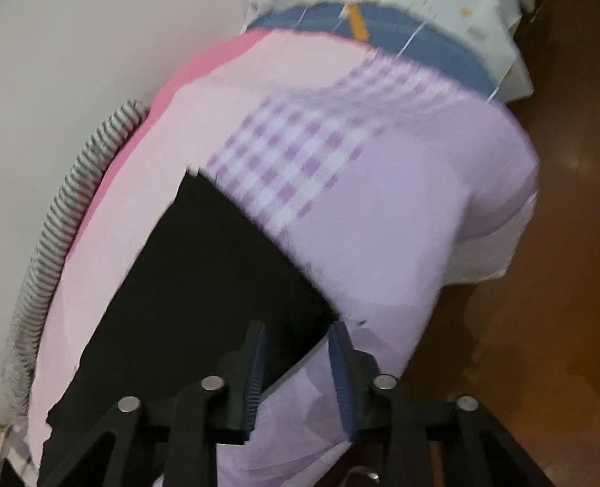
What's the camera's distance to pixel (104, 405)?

approx. 204 mm

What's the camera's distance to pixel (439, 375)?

approx. 611 mm

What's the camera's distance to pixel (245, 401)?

approx. 69 mm

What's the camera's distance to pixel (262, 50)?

approx. 358 mm

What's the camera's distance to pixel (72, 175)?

approx. 401 mm

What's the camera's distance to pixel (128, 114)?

approx. 416 mm

